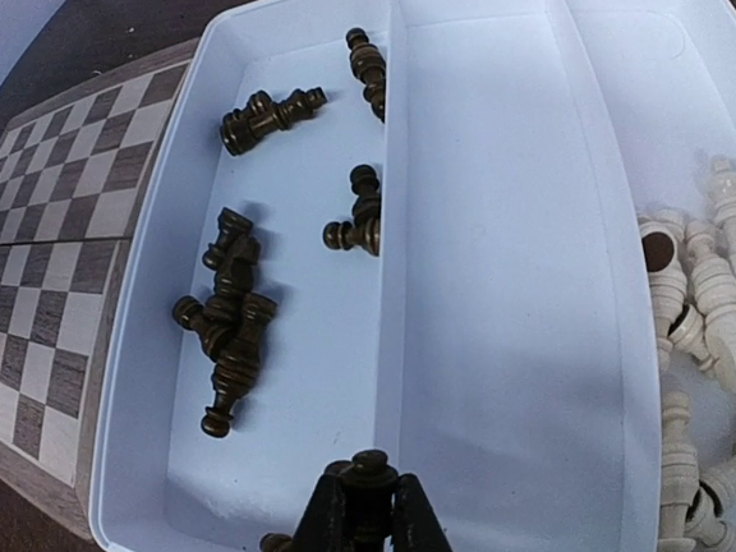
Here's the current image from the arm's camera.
1. What's the depth of the point at (106, 413) in this frame? [mm] A rough figure will do.
about 142 mm
2. So how far away from us is the white tray seen at (507, 281) in this picture? [mm] A rough figure will do.
about 151 mm
3. Give me the range from the camera to the point at (128, 452). [mm] A rough figure will do.
about 147 mm
4. How far away does the point at (92, 383) sit from the point where this was shot? [mm] A rough figure will do.
about 162 mm
5. Verify: the point at (238, 544) has smaller depth from the camera than the point at (527, 143). Yes or no?
yes
